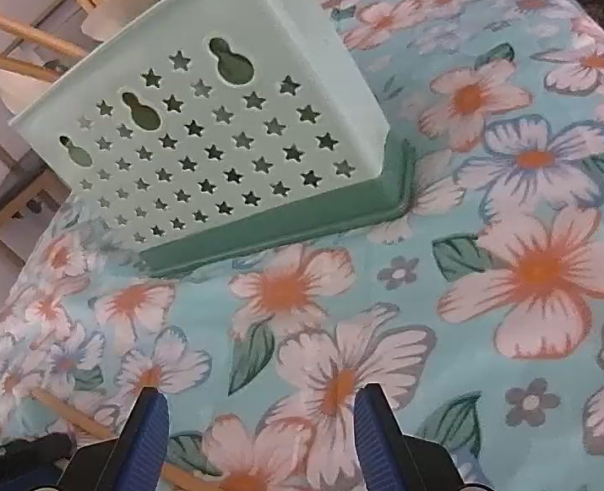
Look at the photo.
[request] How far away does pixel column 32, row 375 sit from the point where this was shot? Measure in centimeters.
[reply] 32.5 centimetres
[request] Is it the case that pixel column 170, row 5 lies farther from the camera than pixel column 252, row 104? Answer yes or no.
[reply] No
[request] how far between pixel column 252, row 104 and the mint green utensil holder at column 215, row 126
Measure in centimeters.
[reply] 2.4 centimetres
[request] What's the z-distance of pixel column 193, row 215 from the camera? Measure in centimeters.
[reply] 29.3 centimetres
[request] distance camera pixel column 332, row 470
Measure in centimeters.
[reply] 17.1 centimetres
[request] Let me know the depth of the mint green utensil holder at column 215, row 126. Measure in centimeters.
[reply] 24.2 centimetres
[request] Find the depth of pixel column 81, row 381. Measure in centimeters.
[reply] 29.2 centimetres
